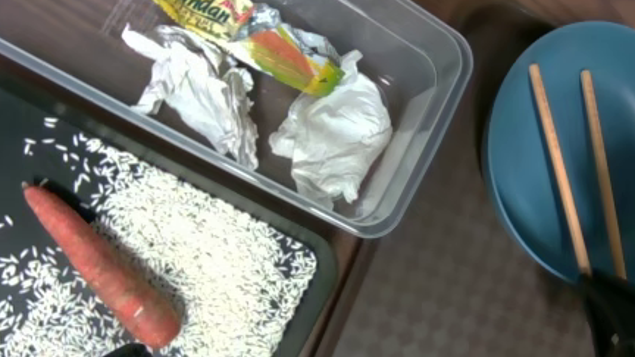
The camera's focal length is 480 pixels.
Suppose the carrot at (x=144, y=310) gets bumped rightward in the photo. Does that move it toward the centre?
yes

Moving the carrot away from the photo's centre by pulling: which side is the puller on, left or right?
left

